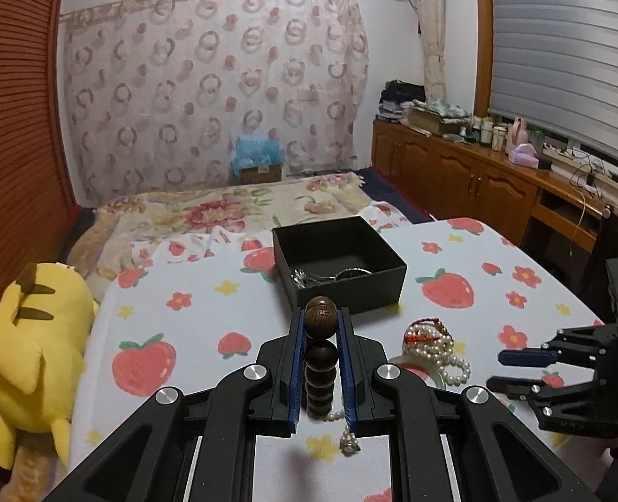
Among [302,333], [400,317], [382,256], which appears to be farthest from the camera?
[382,256]

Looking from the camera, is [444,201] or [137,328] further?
[444,201]

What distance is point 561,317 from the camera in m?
0.29

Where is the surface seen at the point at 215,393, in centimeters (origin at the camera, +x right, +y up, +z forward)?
(-2.6, -3.9, 7.0)

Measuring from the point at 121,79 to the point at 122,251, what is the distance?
1450mm

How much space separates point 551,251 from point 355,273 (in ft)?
5.13

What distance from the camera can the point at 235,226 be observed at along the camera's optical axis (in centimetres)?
110.0

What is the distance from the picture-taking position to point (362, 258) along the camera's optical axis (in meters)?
0.41

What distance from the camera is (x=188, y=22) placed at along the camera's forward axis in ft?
4.53

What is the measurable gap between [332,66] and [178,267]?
80.58 inches

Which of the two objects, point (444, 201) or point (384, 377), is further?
point (444, 201)

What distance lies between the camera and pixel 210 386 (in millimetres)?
241

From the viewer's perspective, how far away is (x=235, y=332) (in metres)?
0.30

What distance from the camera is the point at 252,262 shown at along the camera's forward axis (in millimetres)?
410

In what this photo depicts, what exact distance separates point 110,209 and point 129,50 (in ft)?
4.02

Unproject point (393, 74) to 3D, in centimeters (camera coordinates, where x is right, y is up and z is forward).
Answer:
(69.6, 147.4, 201.2)

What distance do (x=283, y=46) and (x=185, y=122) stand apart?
88.9 cm

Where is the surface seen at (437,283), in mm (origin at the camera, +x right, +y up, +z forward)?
(174, -45, 365)

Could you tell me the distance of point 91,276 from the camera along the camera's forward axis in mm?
695

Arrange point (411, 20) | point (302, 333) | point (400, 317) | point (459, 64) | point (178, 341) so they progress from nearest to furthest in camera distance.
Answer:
1. point (302, 333)
2. point (178, 341)
3. point (400, 317)
4. point (459, 64)
5. point (411, 20)

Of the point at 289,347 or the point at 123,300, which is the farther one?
the point at 123,300

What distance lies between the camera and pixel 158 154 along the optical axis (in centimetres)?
179.7

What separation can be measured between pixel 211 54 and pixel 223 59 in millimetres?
98
